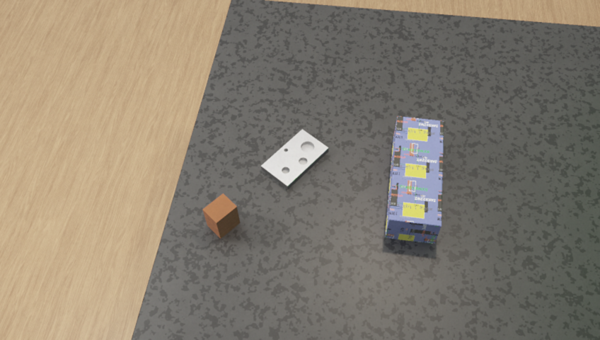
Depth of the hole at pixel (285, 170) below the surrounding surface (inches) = 0.3
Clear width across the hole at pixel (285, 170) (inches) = 0.5
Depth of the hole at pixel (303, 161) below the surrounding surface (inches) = 0.3
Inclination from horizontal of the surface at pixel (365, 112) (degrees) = 0
